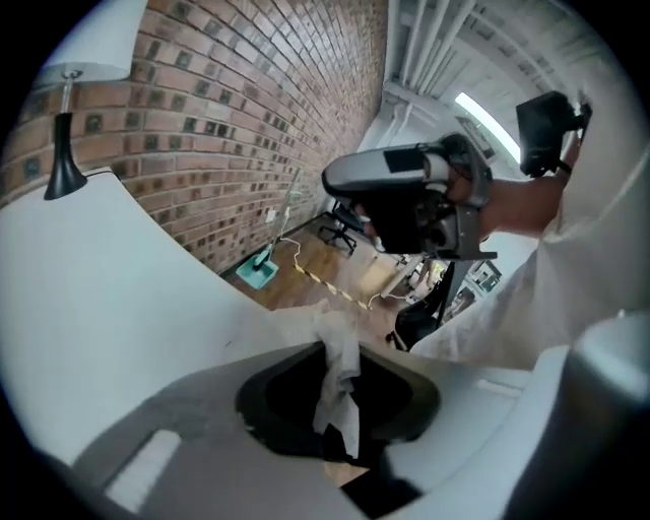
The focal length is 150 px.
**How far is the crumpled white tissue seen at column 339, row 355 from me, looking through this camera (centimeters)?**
9.0

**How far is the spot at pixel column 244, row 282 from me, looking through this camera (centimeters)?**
100.2

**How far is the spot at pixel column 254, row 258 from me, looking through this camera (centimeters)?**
116.9

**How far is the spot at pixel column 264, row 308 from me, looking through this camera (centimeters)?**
12.4

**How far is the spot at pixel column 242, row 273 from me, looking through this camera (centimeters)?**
103.5

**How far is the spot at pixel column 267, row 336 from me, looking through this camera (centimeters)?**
11.5

